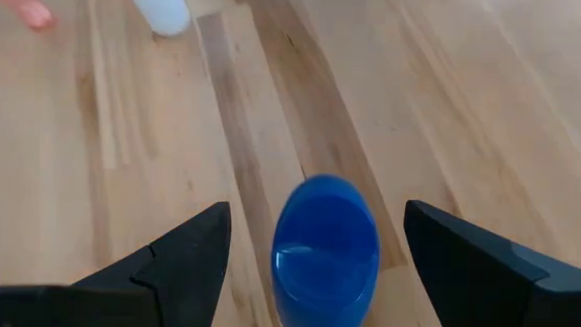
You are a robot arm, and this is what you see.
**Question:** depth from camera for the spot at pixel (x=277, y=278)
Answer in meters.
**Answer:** Approximately 0.119 m.

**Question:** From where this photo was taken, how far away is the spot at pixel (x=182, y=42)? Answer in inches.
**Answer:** Approximately 10.6 in.

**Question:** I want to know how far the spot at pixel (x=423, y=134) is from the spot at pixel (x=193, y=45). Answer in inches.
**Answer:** Approximately 7.5 in.

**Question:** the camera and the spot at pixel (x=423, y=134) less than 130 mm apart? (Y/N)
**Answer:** N.

